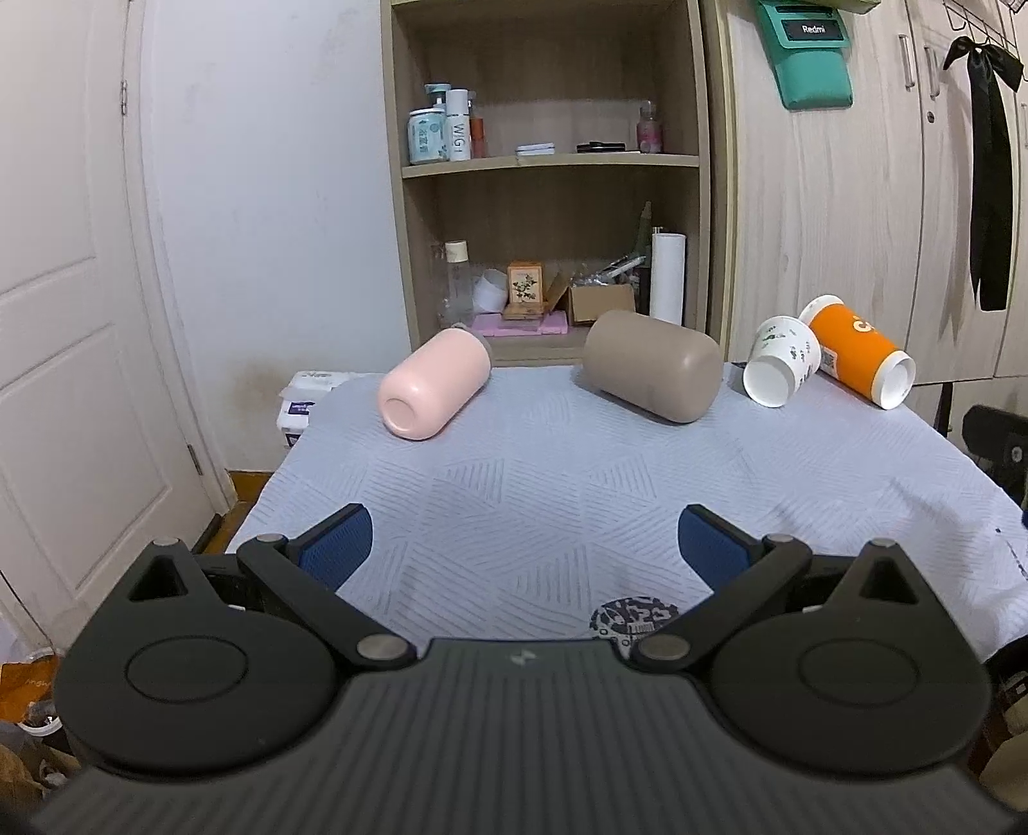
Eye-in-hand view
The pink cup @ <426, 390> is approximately 5.8 centimetres in width.
